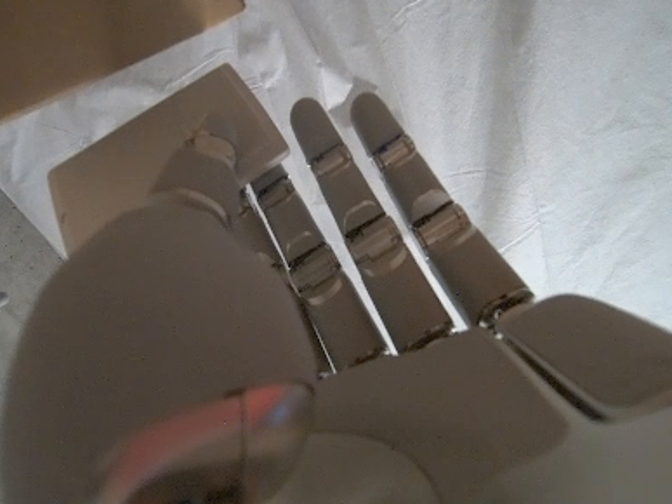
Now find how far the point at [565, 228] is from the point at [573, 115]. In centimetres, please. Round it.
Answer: Best guess: 16 centimetres.
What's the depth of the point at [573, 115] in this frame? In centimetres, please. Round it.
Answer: Around 54 centimetres.
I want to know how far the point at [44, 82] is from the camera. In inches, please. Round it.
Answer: Its depth is about 4 inches.
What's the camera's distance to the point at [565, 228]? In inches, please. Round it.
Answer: The depth is 25 inches.
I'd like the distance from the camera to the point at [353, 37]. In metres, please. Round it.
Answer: Approximately 0.54 metres.
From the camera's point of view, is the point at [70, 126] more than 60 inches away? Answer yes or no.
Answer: No.
